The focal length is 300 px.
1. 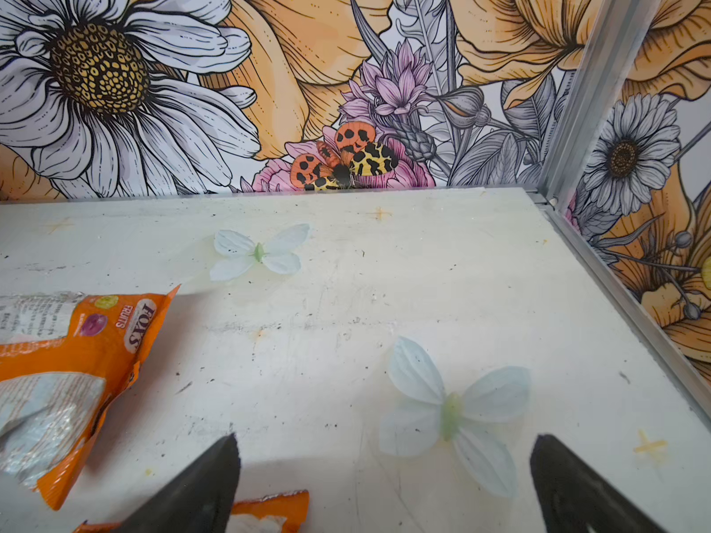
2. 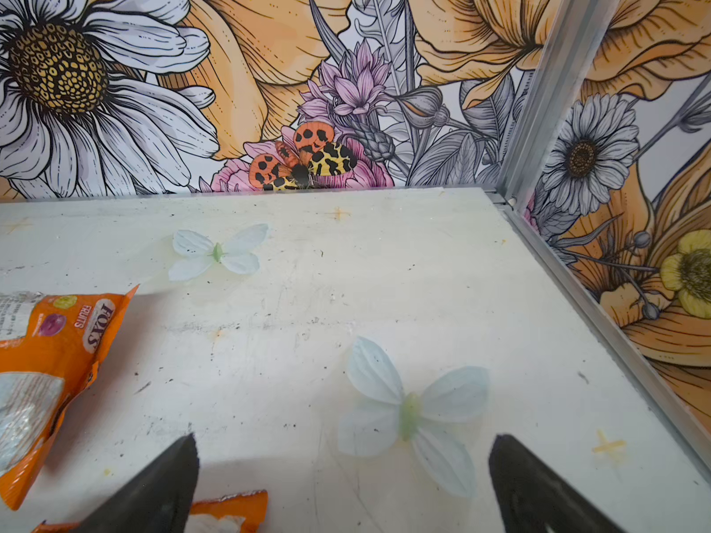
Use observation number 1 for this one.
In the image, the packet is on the left.
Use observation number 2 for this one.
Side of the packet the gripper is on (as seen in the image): right
